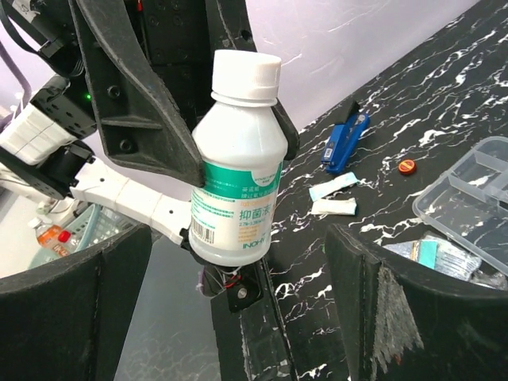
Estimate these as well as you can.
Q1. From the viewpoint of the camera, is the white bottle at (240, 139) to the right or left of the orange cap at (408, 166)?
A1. left

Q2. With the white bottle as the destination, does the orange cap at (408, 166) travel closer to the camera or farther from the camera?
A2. closer

